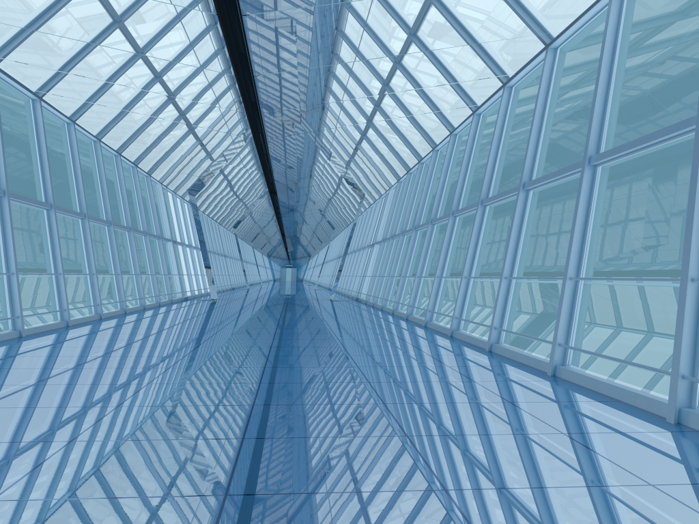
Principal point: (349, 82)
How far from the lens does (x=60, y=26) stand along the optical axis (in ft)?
24.7

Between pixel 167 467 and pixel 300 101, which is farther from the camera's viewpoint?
pixel 300 101

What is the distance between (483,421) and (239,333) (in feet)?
22.0

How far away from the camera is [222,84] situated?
8525 mm

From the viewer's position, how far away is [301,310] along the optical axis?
16352 millimetres

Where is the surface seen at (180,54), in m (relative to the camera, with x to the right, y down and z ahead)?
(-2.23, -0.36, 7.61)

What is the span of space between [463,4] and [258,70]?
2.85 metres

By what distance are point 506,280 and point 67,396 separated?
18.4ft

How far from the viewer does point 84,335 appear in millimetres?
9353

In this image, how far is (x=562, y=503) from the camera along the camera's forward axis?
254cm

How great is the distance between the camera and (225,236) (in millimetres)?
41861

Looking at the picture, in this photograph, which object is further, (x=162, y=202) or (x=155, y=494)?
(x=162, y=202)

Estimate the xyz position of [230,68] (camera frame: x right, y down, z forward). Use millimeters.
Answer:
(-1592, -179, 7727)

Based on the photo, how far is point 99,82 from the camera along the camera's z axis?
9.91m

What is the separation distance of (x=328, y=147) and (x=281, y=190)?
5.96 meters

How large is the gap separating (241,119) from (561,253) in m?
24.8

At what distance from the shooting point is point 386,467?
3001 mm

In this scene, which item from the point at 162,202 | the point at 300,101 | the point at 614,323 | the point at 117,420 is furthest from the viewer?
the point at 614,323

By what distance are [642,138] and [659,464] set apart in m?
3.18

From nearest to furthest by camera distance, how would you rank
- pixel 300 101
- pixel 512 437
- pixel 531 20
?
1. pixel 512 437
2. pixel 531 20
3. pixel 300 101

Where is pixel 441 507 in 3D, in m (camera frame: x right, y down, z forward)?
(0.40, 1.83, 2.49)

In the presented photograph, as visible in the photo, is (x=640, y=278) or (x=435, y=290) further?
(x=435, y=290)

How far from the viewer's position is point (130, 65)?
8579 millimetres
